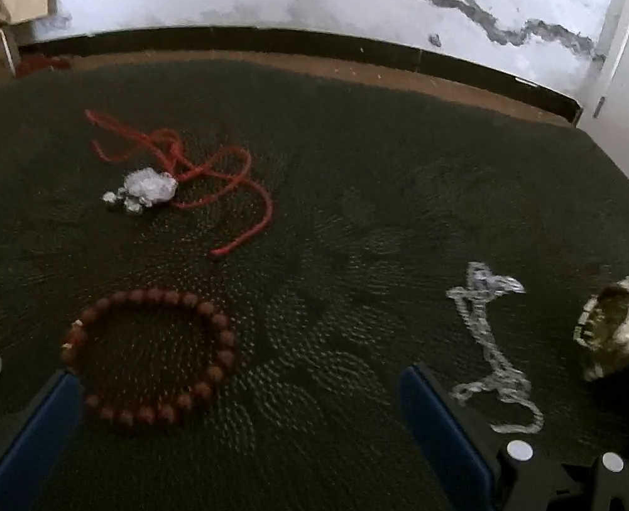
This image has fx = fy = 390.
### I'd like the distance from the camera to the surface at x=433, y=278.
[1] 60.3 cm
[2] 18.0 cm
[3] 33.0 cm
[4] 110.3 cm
2

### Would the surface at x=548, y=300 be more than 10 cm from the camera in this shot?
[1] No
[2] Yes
2

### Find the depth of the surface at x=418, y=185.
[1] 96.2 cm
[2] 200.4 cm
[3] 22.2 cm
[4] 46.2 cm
3

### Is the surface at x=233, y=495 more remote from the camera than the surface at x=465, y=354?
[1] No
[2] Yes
1

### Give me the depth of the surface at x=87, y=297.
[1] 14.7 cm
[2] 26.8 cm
1

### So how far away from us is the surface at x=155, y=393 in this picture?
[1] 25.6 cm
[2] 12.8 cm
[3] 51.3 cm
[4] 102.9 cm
2

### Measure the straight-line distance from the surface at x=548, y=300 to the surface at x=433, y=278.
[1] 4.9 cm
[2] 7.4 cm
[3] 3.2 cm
2

